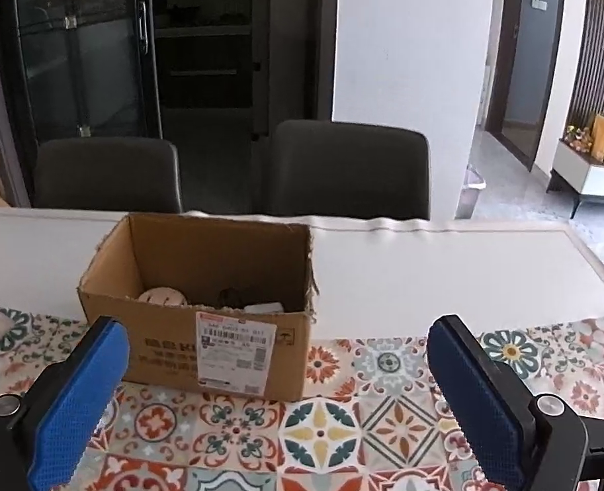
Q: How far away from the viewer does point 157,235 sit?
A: ~496 mm
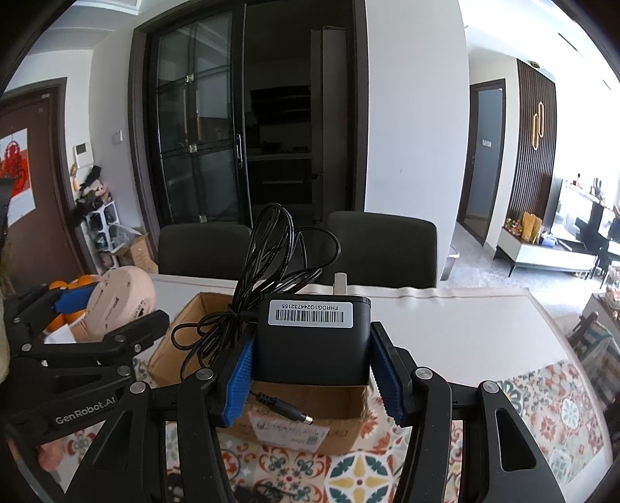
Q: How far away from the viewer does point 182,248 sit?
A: ~661 mm
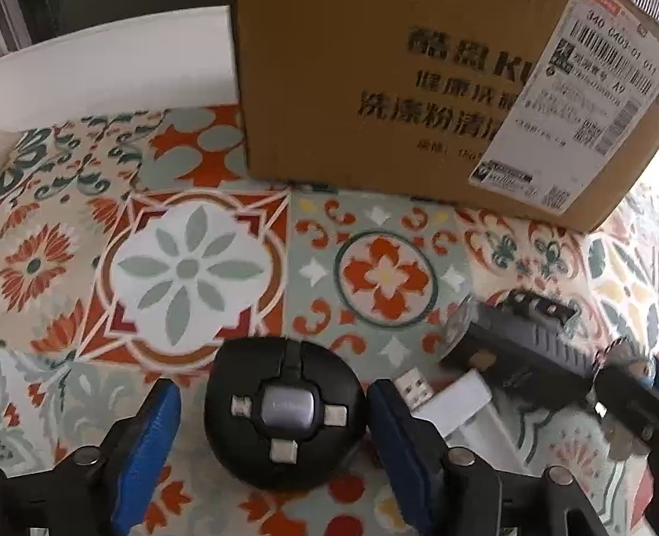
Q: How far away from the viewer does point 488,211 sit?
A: ~205 mm
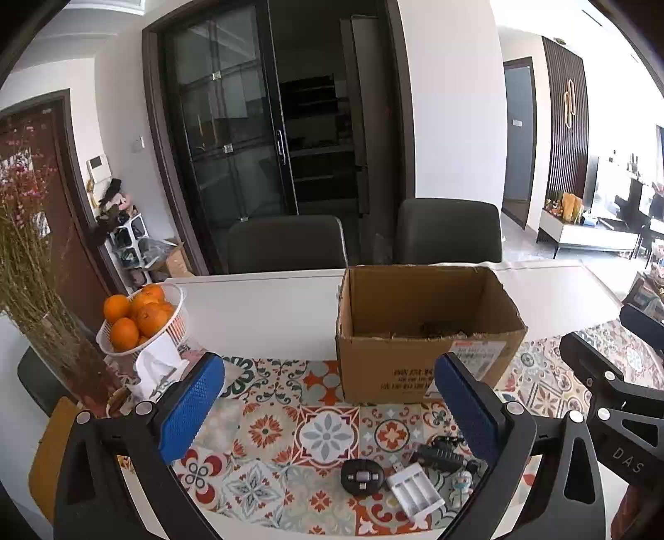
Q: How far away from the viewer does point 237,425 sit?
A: ~340 mm
